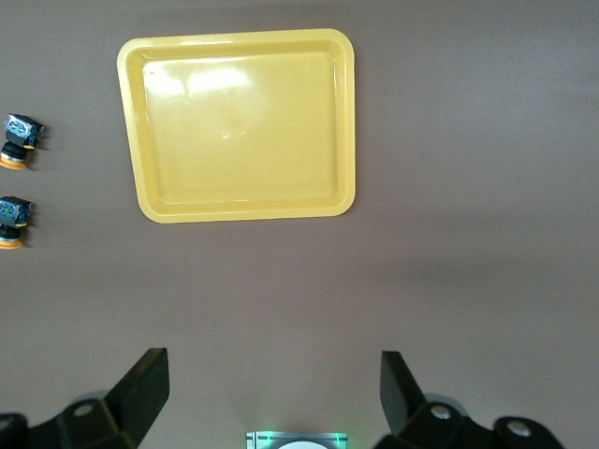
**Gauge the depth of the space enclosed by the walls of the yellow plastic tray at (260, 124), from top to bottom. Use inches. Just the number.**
1.0

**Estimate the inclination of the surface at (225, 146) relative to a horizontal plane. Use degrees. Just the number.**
1

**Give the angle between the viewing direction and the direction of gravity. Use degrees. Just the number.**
14

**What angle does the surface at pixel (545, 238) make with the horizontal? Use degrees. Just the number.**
0

